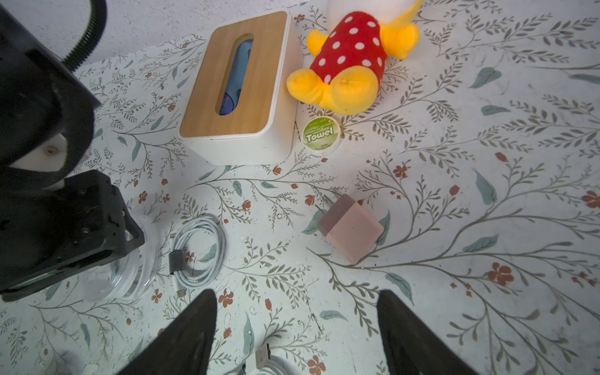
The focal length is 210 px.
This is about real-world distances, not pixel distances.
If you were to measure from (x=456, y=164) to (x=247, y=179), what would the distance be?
0.23 m

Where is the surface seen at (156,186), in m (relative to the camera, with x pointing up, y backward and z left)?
(-0.004, -0.309, 0.207)

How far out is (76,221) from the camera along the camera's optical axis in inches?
6.38

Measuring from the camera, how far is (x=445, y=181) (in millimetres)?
200

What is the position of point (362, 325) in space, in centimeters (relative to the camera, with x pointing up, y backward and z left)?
(-11.3, -18.0, -5.6)

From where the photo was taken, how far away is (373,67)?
0.20m

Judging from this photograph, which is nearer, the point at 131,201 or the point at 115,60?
the point at 131,201

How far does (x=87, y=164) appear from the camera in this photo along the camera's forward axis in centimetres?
37.9

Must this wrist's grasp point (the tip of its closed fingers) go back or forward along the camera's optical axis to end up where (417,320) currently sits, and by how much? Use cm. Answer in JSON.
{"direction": "back", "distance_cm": 2.1}

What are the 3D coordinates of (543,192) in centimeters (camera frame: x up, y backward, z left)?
(-0.7, -17.5, -20.7)

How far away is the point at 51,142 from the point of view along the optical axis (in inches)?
4.62

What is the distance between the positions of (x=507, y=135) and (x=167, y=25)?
610 mm

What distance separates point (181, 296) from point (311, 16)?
41.6 cm

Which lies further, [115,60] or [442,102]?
[115,60]

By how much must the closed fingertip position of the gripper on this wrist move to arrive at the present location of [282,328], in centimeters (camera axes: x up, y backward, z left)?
(-7.7, -10.2, 1.4)

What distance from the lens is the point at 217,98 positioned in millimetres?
245

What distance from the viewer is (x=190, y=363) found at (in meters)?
0.08

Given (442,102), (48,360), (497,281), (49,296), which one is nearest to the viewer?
(497,281)

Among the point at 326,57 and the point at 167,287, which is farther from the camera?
the point at 167,287

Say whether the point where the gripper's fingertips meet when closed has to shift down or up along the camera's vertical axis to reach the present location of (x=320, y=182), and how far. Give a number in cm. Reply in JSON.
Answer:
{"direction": "up", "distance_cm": 5.3}

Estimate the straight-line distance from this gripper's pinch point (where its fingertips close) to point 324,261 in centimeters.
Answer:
11.7

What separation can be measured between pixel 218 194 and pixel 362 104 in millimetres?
198

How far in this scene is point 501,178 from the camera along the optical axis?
0.19 meters

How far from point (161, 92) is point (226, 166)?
23.3 cm

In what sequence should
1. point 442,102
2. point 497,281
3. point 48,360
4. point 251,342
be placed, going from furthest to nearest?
point 48,360
point 442,102
point 251,342
point 497,281

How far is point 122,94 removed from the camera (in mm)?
427

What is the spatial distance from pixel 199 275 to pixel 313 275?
0.432 ft
